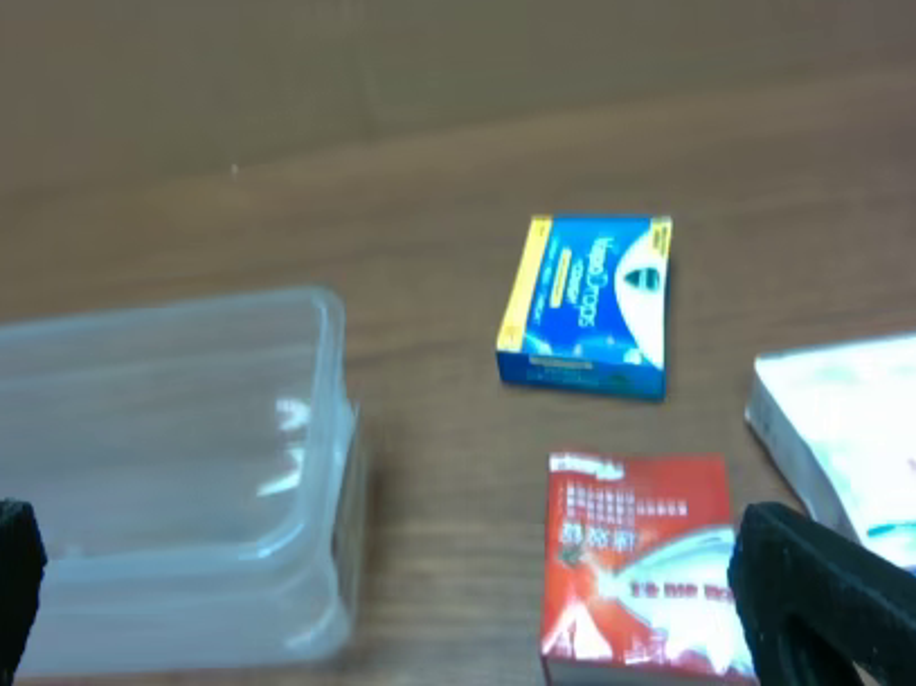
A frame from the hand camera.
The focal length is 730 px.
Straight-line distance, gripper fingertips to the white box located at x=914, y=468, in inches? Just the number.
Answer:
10.5
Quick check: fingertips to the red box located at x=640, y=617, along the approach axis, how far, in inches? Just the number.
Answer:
4.4
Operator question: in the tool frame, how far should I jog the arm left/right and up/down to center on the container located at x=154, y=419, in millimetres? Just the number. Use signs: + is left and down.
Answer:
(119, 157)
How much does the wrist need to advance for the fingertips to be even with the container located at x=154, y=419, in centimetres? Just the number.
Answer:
24.7
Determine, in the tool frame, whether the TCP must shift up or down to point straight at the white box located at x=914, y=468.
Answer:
down
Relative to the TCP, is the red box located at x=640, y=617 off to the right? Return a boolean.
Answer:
true
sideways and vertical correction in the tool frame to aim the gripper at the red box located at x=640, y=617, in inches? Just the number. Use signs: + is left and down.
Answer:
(-3.6, 5.7)
